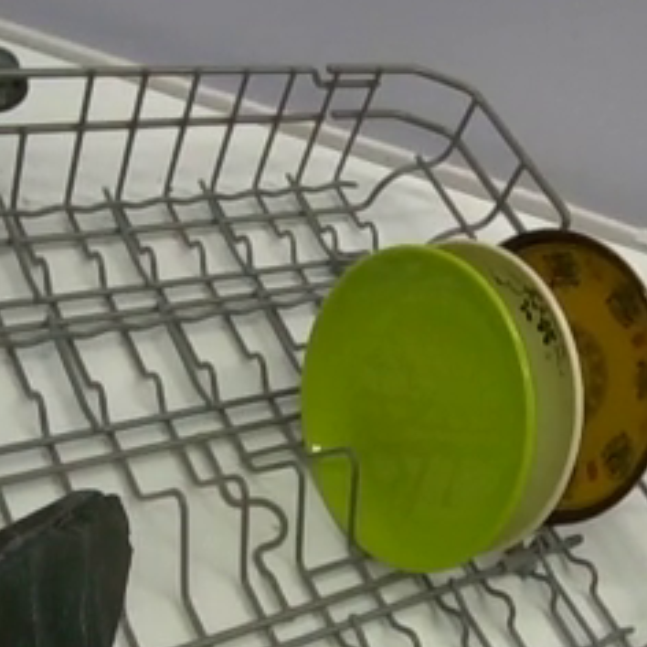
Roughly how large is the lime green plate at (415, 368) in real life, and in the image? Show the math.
Physical size ≈ 14.5 cm
Edges: (418, 248), (418, 568)
Apparent size = 568 − 248 = 320 px
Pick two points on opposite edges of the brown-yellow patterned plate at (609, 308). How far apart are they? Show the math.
Physical size ≈ 13.2 cm
Edges: (574, 232), (619, 497)
Apparent size = √((619 − 574)² + (497 − 232)²) = 269 px
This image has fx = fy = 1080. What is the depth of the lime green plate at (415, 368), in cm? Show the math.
Distance = focal length × physical size / apparent size = 1080 × 14.5 / 320 = 48.9 cm
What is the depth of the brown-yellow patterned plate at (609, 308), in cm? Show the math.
Distance = focal length × physical size / apparent size = 1080 × 13.2 / 269 = 53.0 cm
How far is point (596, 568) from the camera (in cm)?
56.9
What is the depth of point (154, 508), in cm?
49.0
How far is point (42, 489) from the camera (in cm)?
47.3
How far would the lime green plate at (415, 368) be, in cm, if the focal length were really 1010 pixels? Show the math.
Distance = focal length × physical size / apparent size = 1010 × 14.5 / 320 = 45.8 cm
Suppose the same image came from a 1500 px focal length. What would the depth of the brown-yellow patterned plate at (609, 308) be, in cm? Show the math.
Distance = focal length × physical size / apparent size = 1500 × 13.2 / 269 = 73.6 cm
